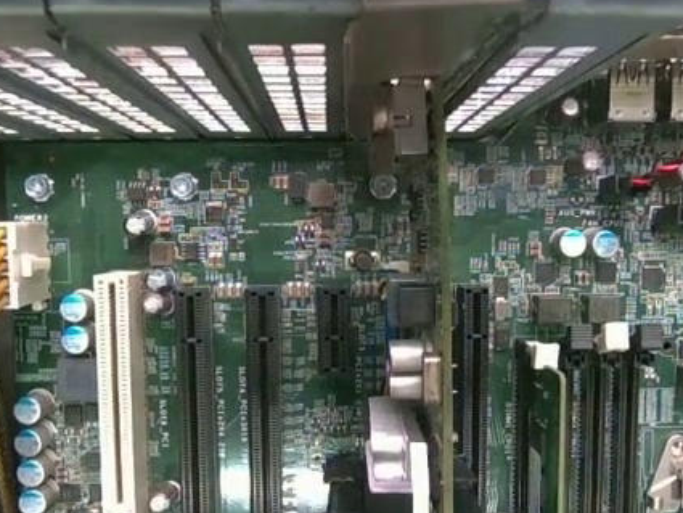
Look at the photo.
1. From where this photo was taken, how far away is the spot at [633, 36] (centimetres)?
roughly 9.0 centimetres
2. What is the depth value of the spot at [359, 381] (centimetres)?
roughly 19.2 centimetres
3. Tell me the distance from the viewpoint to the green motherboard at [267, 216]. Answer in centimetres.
roughly 18.9 centimetres
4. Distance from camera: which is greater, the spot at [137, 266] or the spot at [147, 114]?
the spot at [137, 266]
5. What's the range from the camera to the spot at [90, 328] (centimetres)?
roughly 18.4 centimetres
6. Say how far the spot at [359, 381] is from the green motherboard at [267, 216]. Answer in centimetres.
roughly 5.7 centimetres
